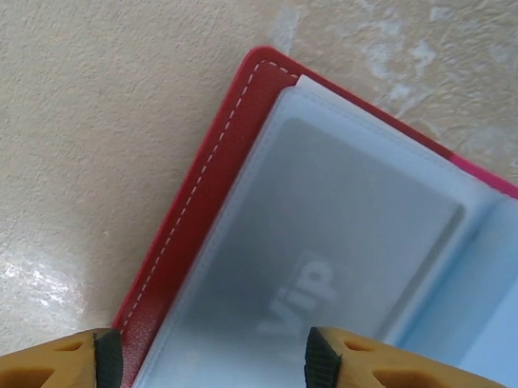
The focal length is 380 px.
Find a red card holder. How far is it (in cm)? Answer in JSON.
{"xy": [267, 70], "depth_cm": 8.9}
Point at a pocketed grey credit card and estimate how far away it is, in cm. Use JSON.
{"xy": [328, 232], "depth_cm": 9.5}
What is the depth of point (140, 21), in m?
0.091
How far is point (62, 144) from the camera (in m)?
0.097
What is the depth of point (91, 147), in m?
0.097
